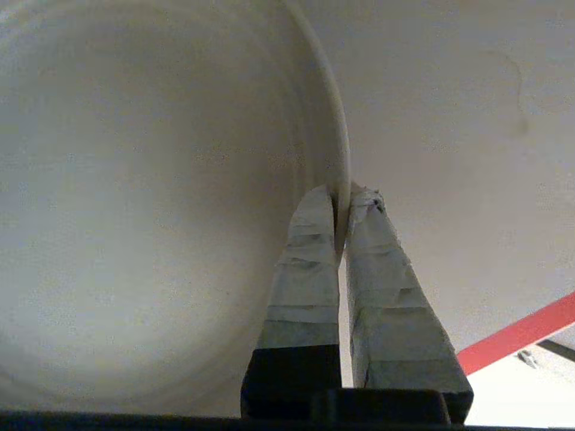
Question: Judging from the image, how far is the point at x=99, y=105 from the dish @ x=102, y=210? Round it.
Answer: Looks like 0.05 metres.

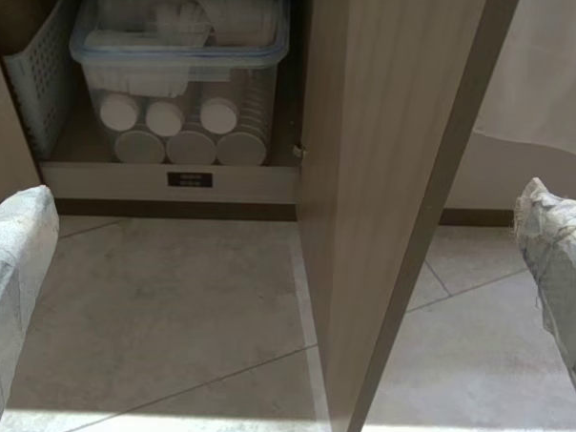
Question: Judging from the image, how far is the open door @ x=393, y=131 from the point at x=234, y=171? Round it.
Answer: Looks like 0.55 metres.

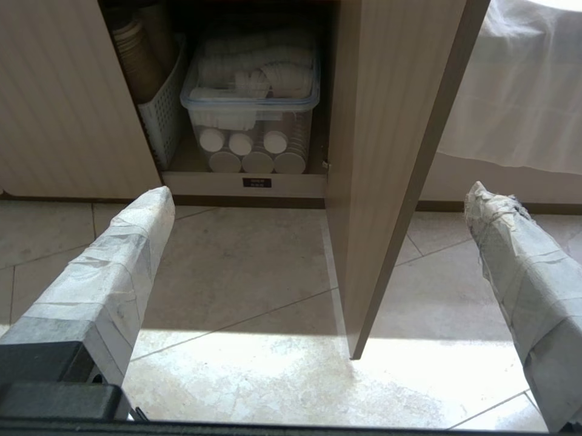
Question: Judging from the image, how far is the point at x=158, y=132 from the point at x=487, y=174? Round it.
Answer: Looks like 0.80 metres.

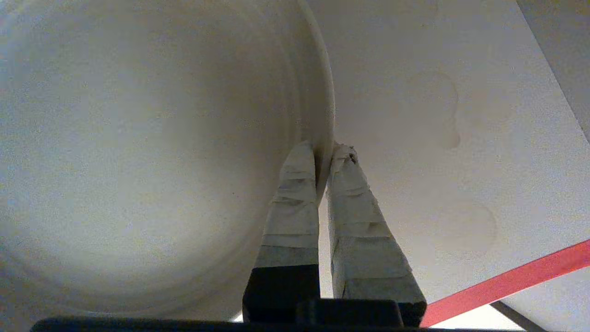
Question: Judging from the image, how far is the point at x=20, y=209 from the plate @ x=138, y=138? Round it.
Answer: Looks like 0.08 metres.

